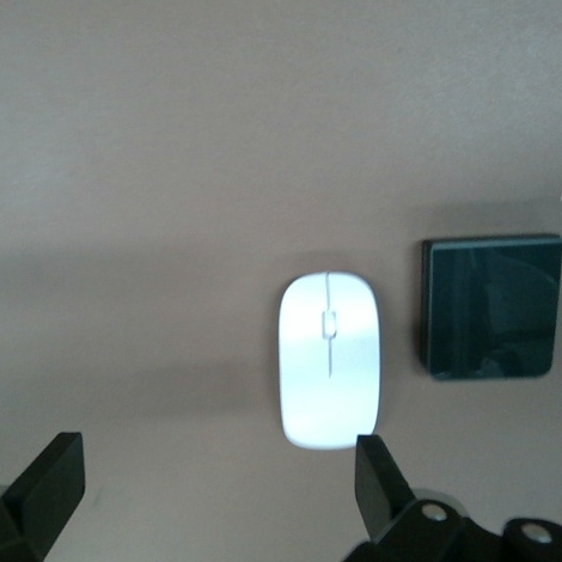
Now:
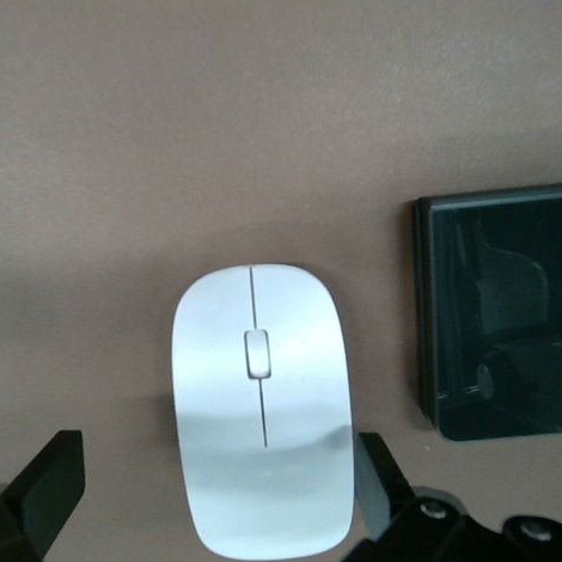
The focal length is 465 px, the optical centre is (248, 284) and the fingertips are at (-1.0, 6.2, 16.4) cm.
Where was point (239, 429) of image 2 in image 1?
[315, 365]
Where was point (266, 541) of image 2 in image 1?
[325, 432]
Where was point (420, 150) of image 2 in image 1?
[426, 210]
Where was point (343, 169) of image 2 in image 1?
[382, 219]
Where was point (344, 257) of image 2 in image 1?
[380, 269]
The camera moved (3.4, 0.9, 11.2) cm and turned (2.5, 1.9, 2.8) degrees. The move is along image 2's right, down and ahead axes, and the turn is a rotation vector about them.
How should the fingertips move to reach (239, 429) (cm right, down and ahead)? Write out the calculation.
In image 1: (315, 365)
Lens distortion: small
With the camera's turn undone = (315, 365) rotated by (-2.5, -1.9, -2.8) degrees = (304, 383)
Parallax in x = 304 - 239 = 65 px
Pixels from centre = 304 - 248 = 56 px
Depth = (focal length * move right - pixels from centre * move ahead) / parallax = (465 * 3.4 - 56 * 11.2) / 65 = (1581 - 627.2) / 65 = 953.8 / 65 = 14.7 cm
Right of the camera = (x - centre x) * depth / focal length = (239 - 248) * 14.7 / 465 = -0.3 cm
Down from the camera = (y - centre y) * depth / focal length = (429 - 284) * 14.7 / 465 = 4.6 cm
Offset = (right, down, depth) - fingertips = (-0.3, 4.6, 14.7) - (-1.0, 6.2, 16.4) = (0.7, -1.6, -1.7) cm
Would closing now pinch that exact spot? maybe
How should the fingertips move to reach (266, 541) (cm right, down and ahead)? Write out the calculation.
In image 1: (325, 432)
Lens distortion: small
With the camera's turn undone = (325, 432) rotated by (-2.5, -1.9, -2.8) degrees = (318, 450)
Parallax in y = 450 - 541 = -91 px
Pixels from centre = 450 - 284 = 166 px
Depth = (focal length * move down - pixels from centre * move ahead) / parallax = (465 * 0.9 - 166 * 11.2) / (-91) = (418.5 - 1859.2) / (-91) = -1440.7 / (-91) = 15.8 cm
Right of the camera = (x - centre x) * depth / focal length = (266 - 248) * 15.8 / 465 = 0.6 cm
Down from the camera = (y - centre y) * depth / focal length = (541 - 284) * 15.8 / 465 = 8.7 cm
Offset = (right, down, depth) - fingertips = (0.6, 8.7, 15.8) - (-1.0, 6.2, 16.4) = (1.6, 2.5, -0.6) cm
Would closing now pinch that exact spot? no
